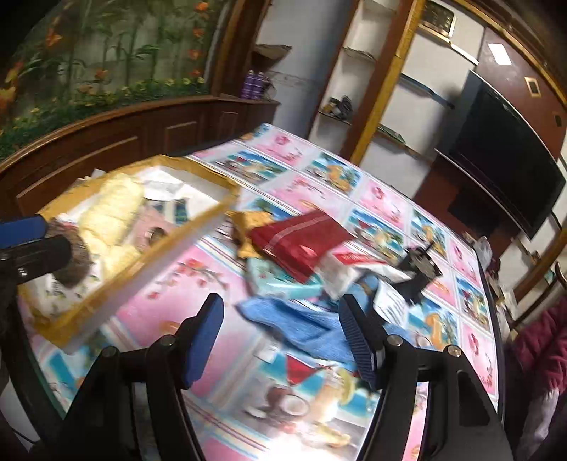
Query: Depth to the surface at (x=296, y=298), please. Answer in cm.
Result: 22 centimeters or so.
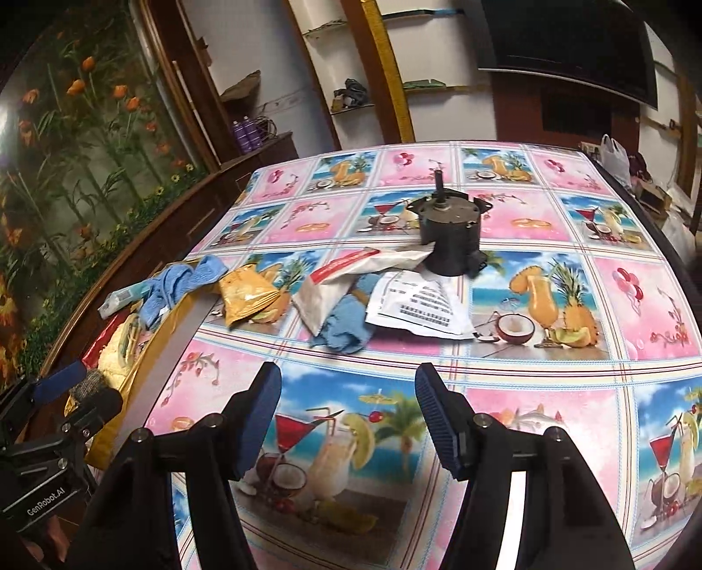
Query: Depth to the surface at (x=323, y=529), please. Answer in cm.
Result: 12 centimeters or so.
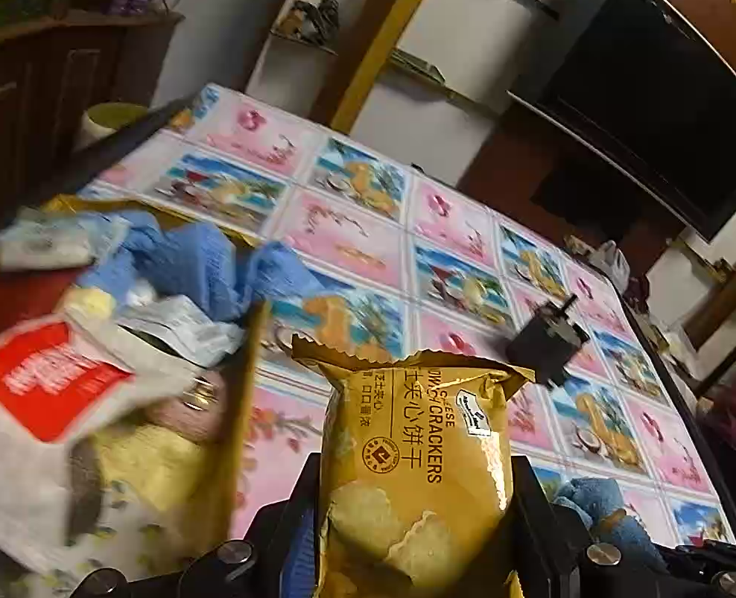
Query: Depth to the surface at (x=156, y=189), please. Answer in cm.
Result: 40 centimeters or so.
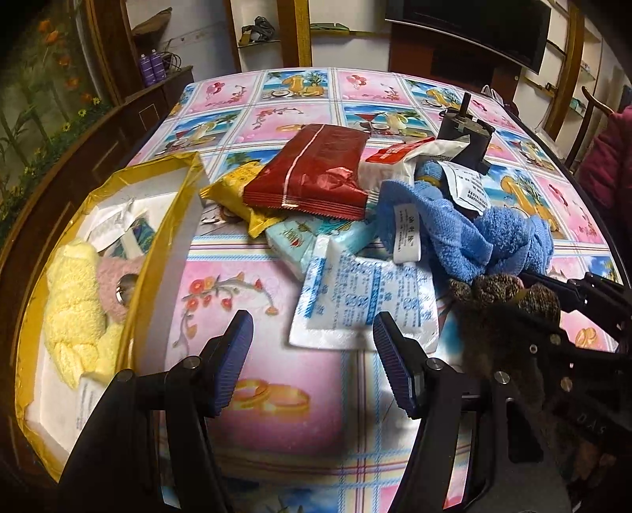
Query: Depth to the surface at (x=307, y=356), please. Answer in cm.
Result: 13 centimeters or so.
